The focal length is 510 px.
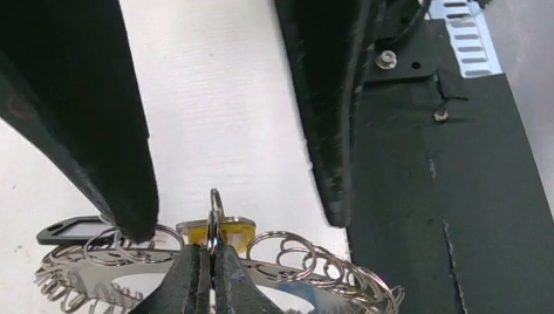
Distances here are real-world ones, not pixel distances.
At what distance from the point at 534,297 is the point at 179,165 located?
23.2 cm

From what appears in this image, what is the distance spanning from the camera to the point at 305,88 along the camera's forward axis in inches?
3.64

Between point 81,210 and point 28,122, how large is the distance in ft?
0.781

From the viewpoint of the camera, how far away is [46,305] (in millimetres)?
294

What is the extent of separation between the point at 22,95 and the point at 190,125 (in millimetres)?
259

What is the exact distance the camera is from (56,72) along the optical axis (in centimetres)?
10.4

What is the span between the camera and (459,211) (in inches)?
13.12

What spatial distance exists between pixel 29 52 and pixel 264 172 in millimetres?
248

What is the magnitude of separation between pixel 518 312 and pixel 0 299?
0.313m

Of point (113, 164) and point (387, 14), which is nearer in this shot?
point (113, 164)

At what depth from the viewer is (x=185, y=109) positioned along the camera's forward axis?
1.177ft

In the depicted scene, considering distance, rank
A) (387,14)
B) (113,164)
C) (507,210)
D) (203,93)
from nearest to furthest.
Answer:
(113,164) < (507,210) < (203,93) < (387,14)

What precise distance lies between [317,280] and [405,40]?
0.263 m

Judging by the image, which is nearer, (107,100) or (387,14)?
(107,100)

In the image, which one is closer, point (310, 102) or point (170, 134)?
point (310, 102)

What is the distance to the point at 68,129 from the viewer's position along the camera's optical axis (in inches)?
4.13

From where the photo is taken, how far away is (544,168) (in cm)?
35.1

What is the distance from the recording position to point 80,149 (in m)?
0.108

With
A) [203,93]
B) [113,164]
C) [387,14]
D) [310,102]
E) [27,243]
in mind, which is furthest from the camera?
[387,14]

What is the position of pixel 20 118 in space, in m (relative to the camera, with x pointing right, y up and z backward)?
(-0.053, 0.008, -0.100)

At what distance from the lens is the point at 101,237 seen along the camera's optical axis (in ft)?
0.532

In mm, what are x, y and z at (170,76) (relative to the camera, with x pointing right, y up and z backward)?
(-79, 58, -371)

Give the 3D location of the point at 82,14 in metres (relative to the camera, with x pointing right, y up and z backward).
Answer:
(-0.046, 0.034, -0.118)
